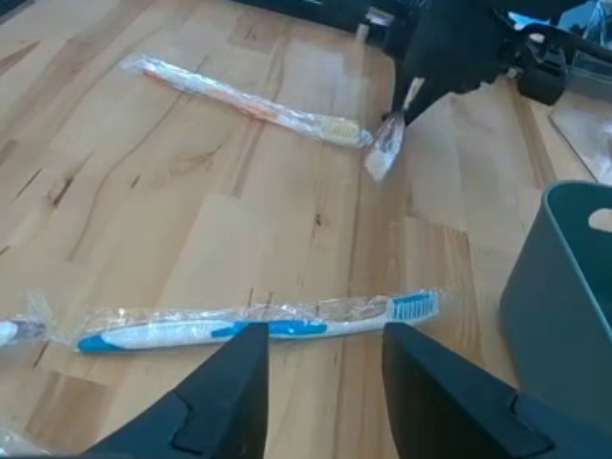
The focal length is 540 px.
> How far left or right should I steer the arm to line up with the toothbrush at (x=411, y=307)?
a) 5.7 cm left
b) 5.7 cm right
b
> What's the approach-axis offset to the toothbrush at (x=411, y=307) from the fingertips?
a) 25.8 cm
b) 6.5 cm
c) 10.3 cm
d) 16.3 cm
d
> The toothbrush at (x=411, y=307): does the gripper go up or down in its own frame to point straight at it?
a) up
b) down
b
